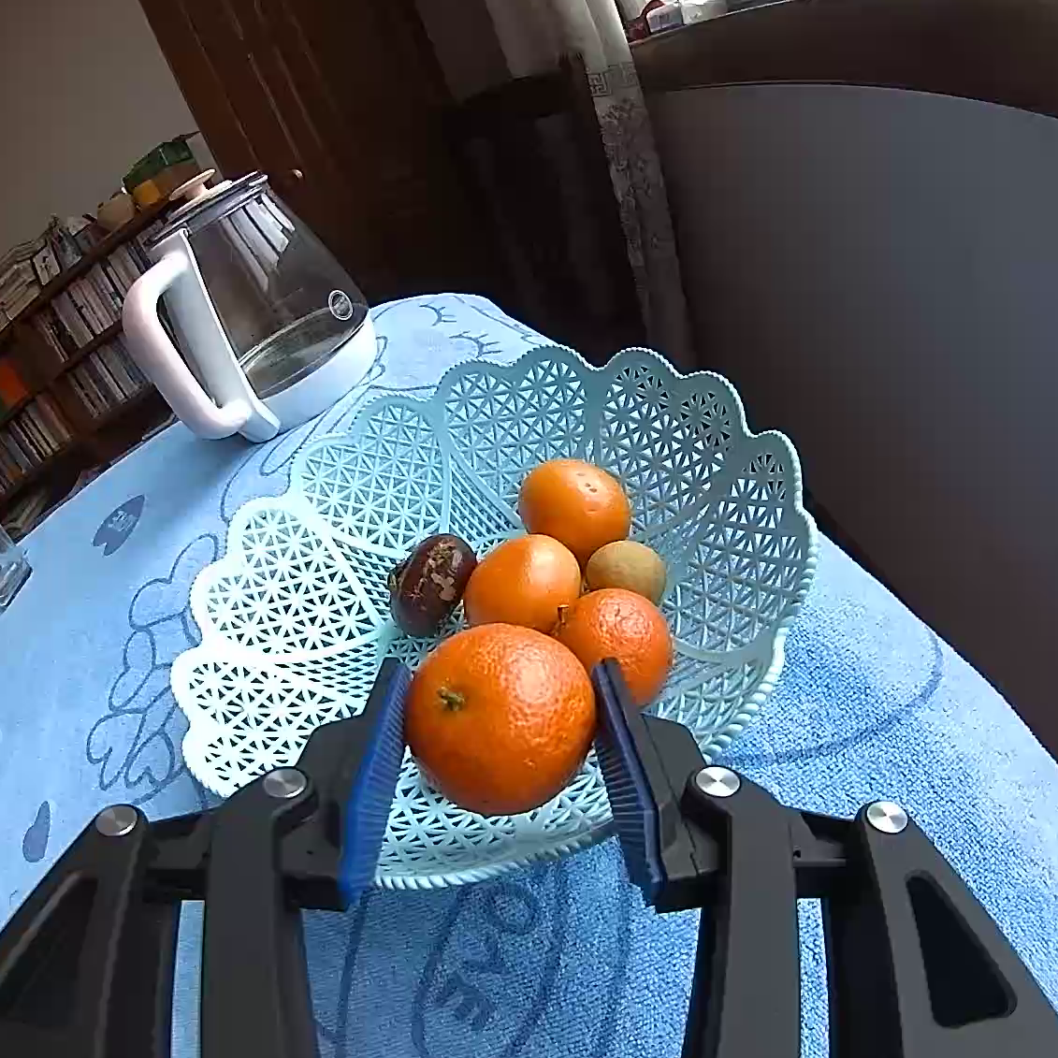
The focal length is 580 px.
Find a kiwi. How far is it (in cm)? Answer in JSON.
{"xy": [626, 569], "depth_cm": 18.0}
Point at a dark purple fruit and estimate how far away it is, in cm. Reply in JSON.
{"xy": [432, 583], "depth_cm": 19.8}
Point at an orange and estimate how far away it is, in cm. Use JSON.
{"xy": [502, 718], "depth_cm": 10.0}
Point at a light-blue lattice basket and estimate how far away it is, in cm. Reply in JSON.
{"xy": [315, 592], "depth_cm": 23.5}
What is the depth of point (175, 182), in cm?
132.4
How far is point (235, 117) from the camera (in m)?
1.370
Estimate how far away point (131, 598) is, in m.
0.319
